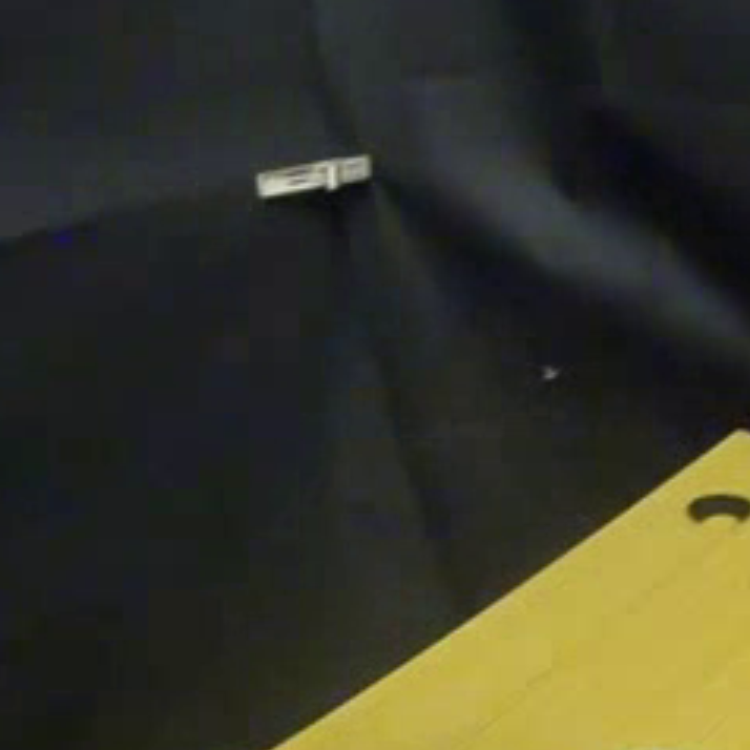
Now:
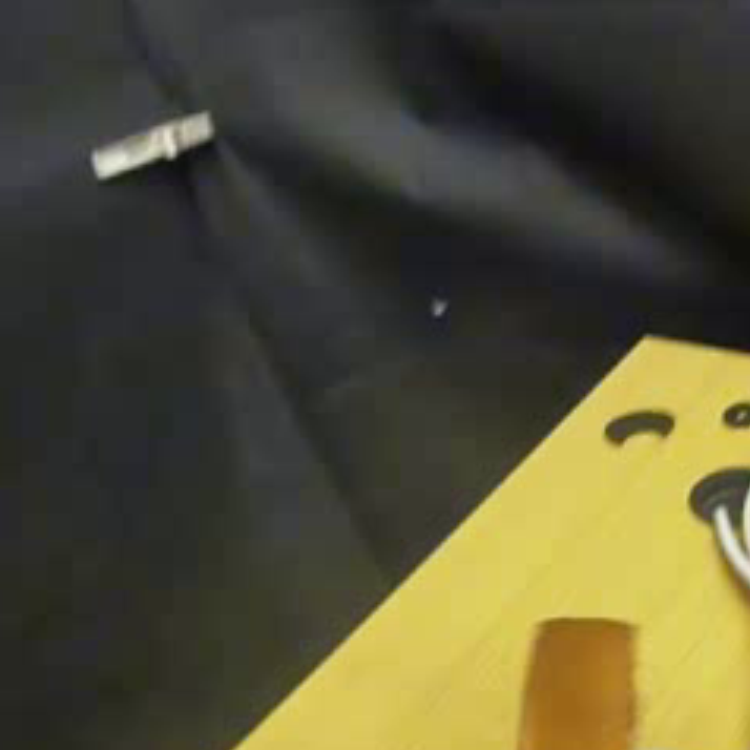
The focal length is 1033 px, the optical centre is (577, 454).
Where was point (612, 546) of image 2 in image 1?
[676, 611]
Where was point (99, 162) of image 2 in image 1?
[262, 183]
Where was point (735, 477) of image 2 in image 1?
out of view
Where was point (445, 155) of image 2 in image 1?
[582, 230]
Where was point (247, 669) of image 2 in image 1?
[298, 681]
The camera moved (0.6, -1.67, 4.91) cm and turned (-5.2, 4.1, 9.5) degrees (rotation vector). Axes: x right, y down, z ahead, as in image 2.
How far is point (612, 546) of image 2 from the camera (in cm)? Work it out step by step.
In image 1: (676, 611)
Lens distortion: too large to triangulate
Depth ~ 60.3 cm
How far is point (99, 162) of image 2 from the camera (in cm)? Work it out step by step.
In image 1: (262, 183)
Lens distortion: too large to triangulate
Depth ~ 69.4 cm
